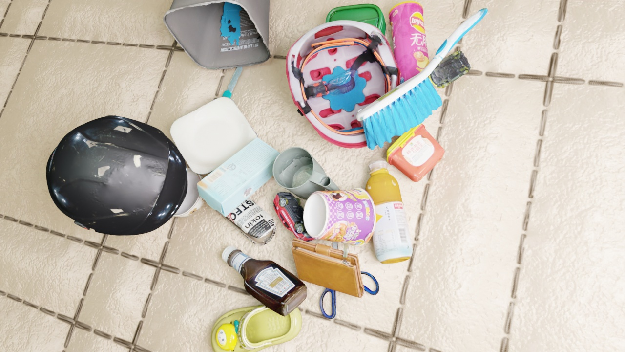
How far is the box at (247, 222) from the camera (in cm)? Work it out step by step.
Endpoints: (237, 206), (271, 238)
True span ≈ 9.9 cm
Span in the image = √((271 - 237)² + (238 - 206)²) = 47 px
Focal length ≈ 450 px
Distance from the camera = focal length · true span / span in the image = 450 · 9.9 / 47 = 94.8 cm
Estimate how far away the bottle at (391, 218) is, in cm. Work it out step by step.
Endpoints: (377, 160), (396, 262)
True span ≈ 19.3 cm
Span in the image = √((396 - 377)² + (262 - 160)²) = 104 px
Distance from the camera = focal length · true span / span in the image = 450 · 19.3 / 104 = 83.5 cm
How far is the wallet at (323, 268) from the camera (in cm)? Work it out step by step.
Endpoints: (292, 256), (361, 277)
True span ≈ 13.0 cm
Span in the image = √((361 - 292)² + (277 - 256)²) = 72 px
Distance from the camera = focal length · true span / span in the image = 450 · 13.0 / 72 = 81.2 cm
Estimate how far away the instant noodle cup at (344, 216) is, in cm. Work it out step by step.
Endpoints: (303, 216), (376, 216)
True span ≈ 13.4 cm
Span in the image = 376 - 303 = 73 px
Distance from the camera = focal length · true span / span in the image = 450 · 13.4 / 73 = 82.6 cm
